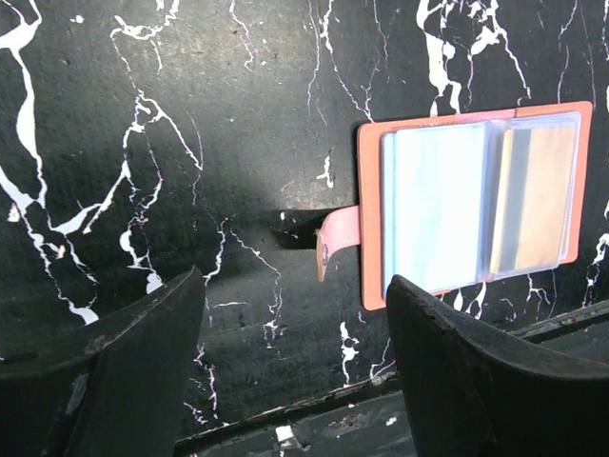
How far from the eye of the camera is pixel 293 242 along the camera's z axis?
8.44 inches

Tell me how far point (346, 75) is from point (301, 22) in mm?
33

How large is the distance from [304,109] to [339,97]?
0.064 ft

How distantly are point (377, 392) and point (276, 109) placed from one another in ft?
0.608

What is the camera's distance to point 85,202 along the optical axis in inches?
6.94

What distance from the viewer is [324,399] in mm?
250

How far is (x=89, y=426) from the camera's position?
0.230 feet

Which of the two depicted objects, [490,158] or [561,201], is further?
[561,201]

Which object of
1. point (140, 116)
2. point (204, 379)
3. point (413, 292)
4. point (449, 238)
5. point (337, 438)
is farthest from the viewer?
point (337, 438)

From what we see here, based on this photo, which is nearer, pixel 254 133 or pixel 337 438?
pixel 254 133

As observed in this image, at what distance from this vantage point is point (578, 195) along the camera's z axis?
0.267 m

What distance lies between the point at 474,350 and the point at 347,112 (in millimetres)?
152

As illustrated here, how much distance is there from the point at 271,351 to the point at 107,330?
0.146m

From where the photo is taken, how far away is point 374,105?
21.1 cm

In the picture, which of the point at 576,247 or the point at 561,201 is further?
the point at 576,247

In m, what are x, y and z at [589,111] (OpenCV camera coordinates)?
(0.176, -0.072, 0.254)

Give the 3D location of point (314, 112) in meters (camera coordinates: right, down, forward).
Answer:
(0.005, -0.056, 0.201)

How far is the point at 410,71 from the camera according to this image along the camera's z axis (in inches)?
8.40

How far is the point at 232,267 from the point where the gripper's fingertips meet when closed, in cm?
6.5

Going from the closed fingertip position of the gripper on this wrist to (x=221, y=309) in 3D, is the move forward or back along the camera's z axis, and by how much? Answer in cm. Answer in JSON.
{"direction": "forward", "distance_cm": 6.1}

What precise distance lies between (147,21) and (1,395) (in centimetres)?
16.1

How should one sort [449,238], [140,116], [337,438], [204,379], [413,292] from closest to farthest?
[413,292] → [140,116] → [204,379] → [449,238] → [337,438]

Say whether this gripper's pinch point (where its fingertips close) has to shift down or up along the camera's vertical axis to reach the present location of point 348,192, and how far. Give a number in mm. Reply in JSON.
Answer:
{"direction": "up", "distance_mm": 38}

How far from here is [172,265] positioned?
196 millimetres

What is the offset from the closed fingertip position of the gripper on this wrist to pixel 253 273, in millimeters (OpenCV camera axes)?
(-21, 4, 62)

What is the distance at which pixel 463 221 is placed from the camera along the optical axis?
0.238 metres

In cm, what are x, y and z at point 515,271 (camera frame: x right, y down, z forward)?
(13.3, 2.7, 26.0)
